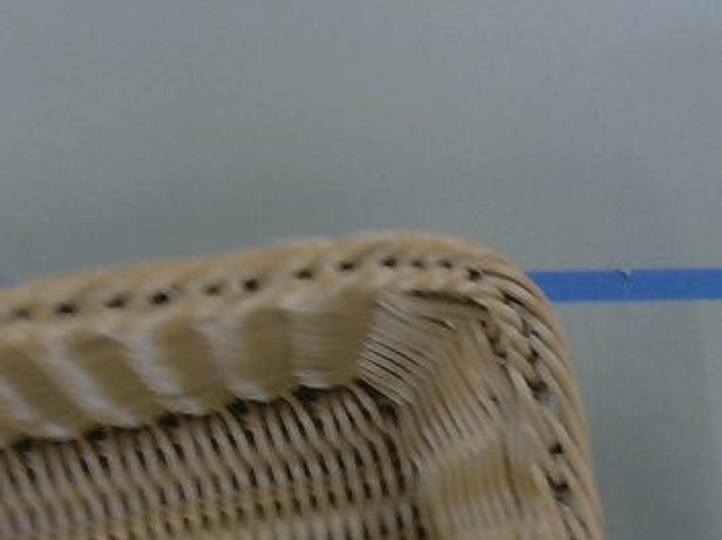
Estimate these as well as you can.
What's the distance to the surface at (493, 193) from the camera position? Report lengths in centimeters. 30.7cm
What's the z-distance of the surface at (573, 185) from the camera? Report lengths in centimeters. 30.8cm
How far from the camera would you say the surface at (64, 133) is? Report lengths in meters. 0.308m
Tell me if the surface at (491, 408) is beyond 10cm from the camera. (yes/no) yes
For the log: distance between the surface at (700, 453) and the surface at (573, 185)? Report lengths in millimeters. 95mm
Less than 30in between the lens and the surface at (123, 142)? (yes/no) yes
